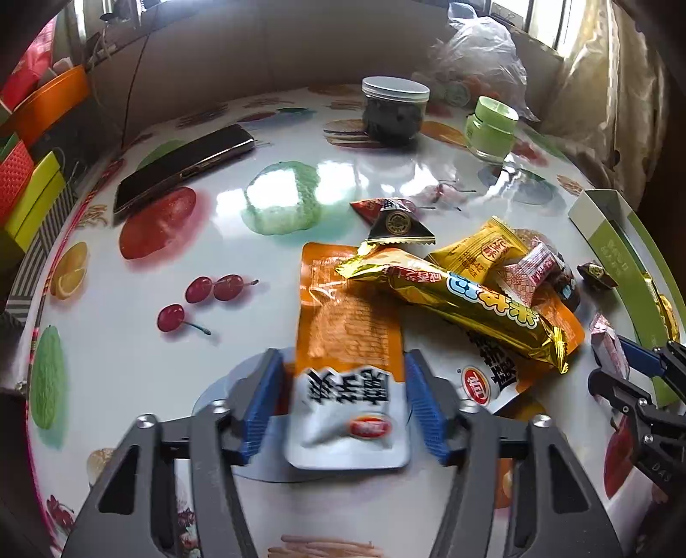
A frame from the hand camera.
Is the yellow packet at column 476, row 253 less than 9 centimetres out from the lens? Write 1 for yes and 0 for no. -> 0
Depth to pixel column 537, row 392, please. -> The camera is 0.112 metres from pixel column 537, row 392.
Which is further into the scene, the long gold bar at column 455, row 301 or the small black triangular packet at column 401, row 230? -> The small black triangular packet, it's more distant.
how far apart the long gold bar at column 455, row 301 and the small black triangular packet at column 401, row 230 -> Looks like 0.052 metres.
